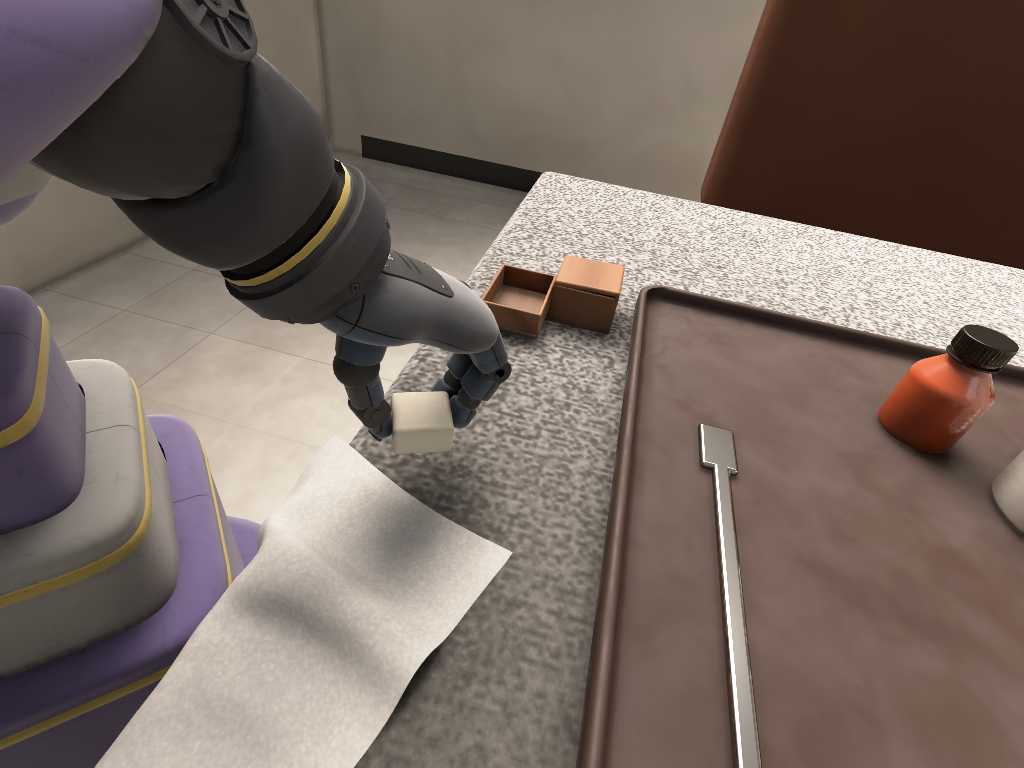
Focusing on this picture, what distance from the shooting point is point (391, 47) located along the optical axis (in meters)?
2.61

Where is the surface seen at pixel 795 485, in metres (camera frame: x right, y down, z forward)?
(0.193, 0.069, 0.355)

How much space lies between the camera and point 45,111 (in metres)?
0.10

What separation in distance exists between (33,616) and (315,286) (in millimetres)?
444

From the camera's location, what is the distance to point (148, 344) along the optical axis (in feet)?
4.91

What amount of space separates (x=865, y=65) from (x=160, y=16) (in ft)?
4.78

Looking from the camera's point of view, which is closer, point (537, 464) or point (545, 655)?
point (545, 655)

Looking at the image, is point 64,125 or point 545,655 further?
point 545,655

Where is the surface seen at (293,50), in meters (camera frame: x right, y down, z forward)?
(-1.048, -1.600, 2.496)

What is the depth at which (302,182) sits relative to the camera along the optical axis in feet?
0.51

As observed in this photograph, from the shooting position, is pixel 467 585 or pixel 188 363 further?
pixel 188 363

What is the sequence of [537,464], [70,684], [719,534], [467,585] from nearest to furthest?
[467,585] → [719,534] → [537,464] → [70,684]

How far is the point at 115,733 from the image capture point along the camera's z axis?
1.603ft

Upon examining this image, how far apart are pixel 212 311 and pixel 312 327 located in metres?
0.32

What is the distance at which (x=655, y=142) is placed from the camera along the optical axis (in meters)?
2.57

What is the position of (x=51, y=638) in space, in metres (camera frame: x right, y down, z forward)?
(-0.382, 0.211, 0.431)

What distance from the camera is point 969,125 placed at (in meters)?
1.15

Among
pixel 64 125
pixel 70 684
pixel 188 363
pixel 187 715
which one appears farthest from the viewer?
pixel 188 363

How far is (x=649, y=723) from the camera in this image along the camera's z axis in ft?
0.75

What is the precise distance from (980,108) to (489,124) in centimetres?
208.9

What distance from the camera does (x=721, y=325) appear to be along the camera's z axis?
51.2cm

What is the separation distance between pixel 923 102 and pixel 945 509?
1222 mm

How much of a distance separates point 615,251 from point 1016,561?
45.9cm
